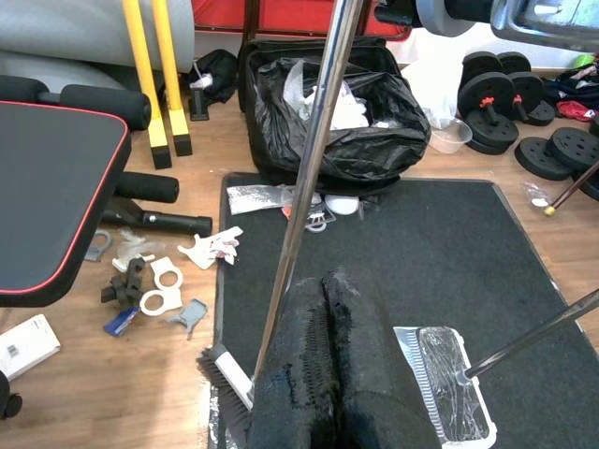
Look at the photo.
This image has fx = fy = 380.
Please estimate how far the point at (477,386) lies from the trash bag near (347,117). Tell me briefly. -> Estimated: 0.707m.
Between the point at (407,139) and the point at (214,381), which is nearer the lens? Tell me briefly. -> The point at (214,381) is nearer.
quick q: the trash bag near (347,117) under 0.44m from the cam? -> no
Estimate the camera's range to the point at (490,156). Tell me briefly. -> I'd estimate 1.307m.
Relative to the camera, is the point at (118,430) nearer than the point at (109,140)? -> no
What's the spatial distance between the point at (490,156) and the point at (214,381)? Tell me briefly. -> My estimate is 1.140m.
So which is further, the point at (280,79) or the point at (477,386)? Tell me briefly. -> The point at (280,79) is the farther one.
